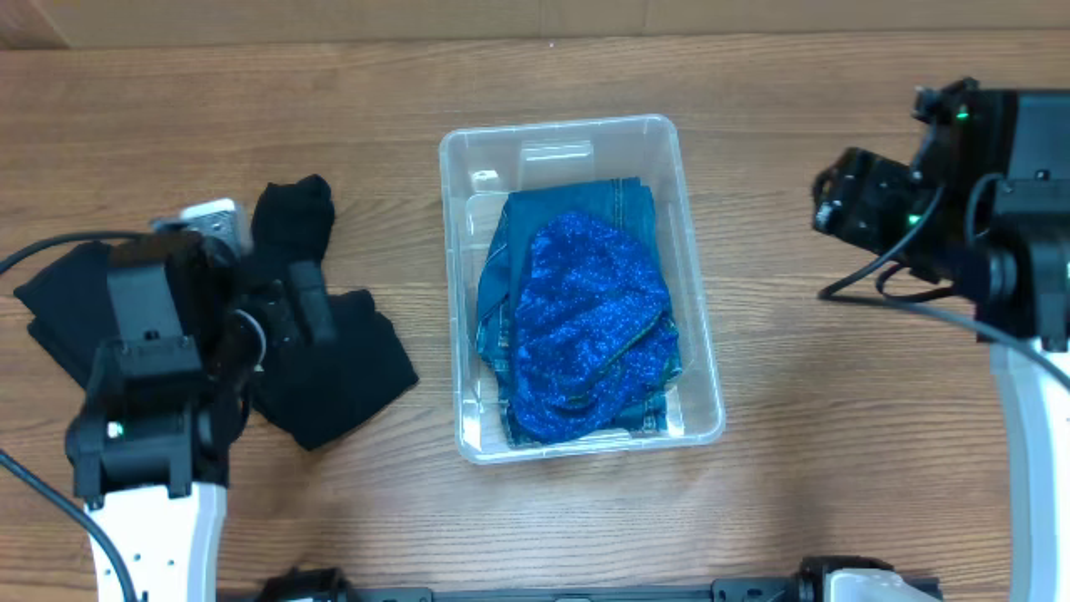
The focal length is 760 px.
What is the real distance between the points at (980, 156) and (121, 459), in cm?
53.0
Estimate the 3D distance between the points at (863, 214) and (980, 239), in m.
0.142
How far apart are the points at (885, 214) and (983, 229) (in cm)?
11.3
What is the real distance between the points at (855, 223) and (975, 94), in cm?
13.0
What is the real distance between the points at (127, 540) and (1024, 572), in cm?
48.5
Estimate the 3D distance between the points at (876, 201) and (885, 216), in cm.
1.3
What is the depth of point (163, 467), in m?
0.425
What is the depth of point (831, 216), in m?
0.590
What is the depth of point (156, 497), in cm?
42.1
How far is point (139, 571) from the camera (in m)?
0.411
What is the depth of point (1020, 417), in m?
0.414
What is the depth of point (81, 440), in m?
0.430
